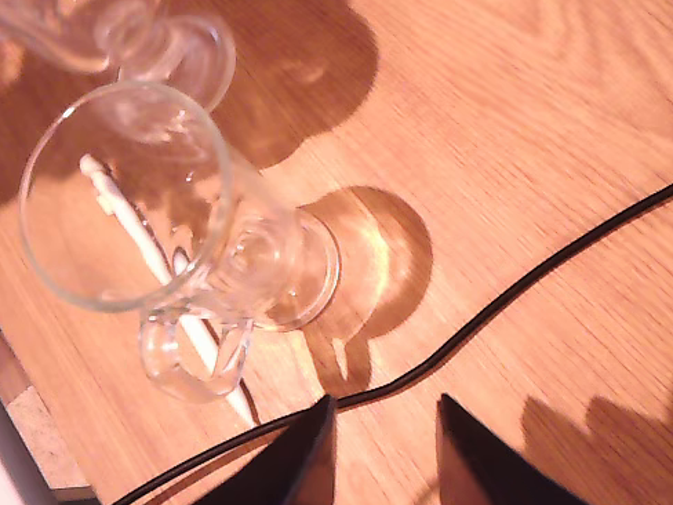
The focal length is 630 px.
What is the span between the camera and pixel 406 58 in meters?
0.279

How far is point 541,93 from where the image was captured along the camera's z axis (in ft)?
0.850

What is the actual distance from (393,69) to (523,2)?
0.061 metres

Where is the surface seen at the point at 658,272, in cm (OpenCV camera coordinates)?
(12.2, 0.8, 23.1)

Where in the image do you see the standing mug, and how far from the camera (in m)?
(148,213), 0.292 m

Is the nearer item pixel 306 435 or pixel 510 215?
pixel 306 435

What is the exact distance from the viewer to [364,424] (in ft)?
0.822

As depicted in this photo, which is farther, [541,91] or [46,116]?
[46,116]

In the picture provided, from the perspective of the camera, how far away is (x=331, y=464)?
11.6 cm

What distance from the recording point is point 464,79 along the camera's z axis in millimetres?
270

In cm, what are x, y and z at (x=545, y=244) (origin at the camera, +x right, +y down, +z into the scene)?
(8.3, -0.3, 24.6)

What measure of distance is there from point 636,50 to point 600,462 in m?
0.163

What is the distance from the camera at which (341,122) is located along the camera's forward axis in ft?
0.926

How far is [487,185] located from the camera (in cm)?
25.7

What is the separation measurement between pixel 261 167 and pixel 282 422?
114mm

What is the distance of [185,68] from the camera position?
0.259 meters

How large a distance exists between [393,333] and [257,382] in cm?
6.3

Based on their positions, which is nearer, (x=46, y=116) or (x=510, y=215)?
(x=510, y=215)
